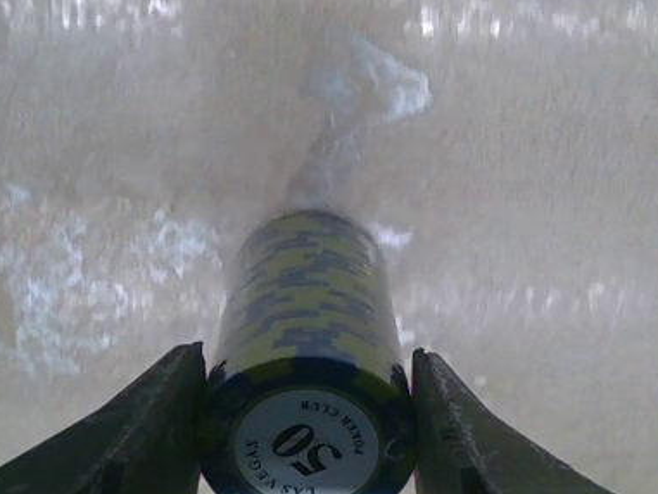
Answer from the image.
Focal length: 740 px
Depth-wise, the surface at (104,377) exceeds the surface at (636,82) by 1.1 inches.
Depth-wise, the surface at (560,372) exceeds the surface at (316,101) by 1.2 inches.
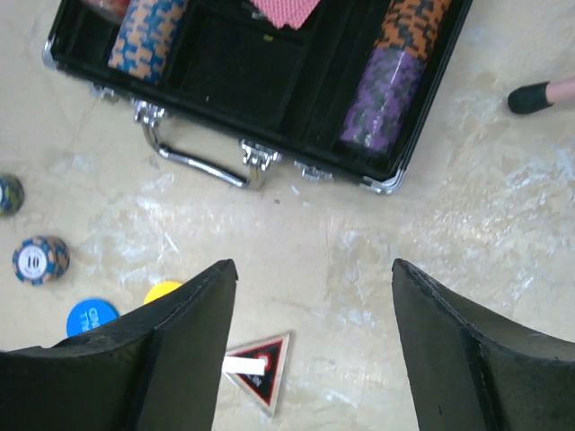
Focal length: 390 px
Depth-wise, the surface at (66,83) exceeds the surface at (363,285) by 2.5 inches.
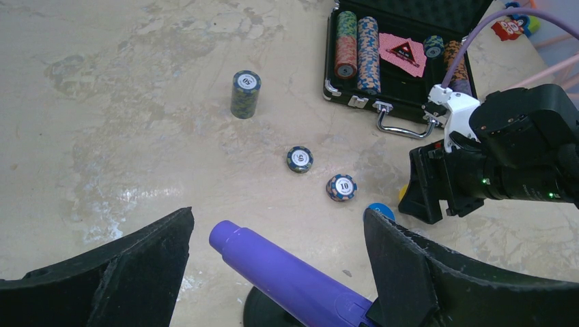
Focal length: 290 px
Depth-wise, the surface at (463,24) exceeds the surface at (517,157) by 13.2 inches.
